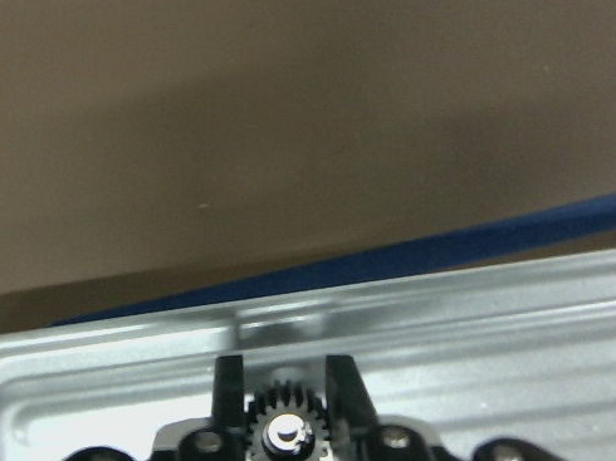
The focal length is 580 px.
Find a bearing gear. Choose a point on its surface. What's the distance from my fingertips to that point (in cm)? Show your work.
Where the fingertips would meet: at (284, 393), depth ≈ 16.0 cm
Bearing gear: at (287, 435), depth ≈ 15.1 cm
Ahead = object depth − fingertip depth = 15.1 − 16.0 = -0.9 cm
Right of the fingertips ≈ 0.0 cm
Down from the fingertips ≈ 0.7 cm
Straight-line distance = √(ahead² + right² + down²) = √((-0.9)² + 0.0² + 0.7²) = 1.1 cm
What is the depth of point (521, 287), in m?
0.165
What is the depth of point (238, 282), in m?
0.169
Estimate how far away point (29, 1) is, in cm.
17.3
